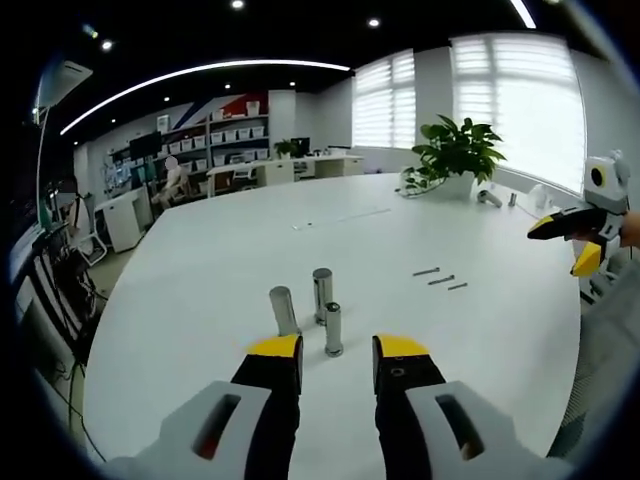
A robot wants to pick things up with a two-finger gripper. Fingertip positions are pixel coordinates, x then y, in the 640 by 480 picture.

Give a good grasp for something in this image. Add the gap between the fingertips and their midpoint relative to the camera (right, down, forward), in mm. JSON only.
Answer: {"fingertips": [[314, 331], [352, 331]], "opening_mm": 34, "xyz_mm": [0, 79, 179]}

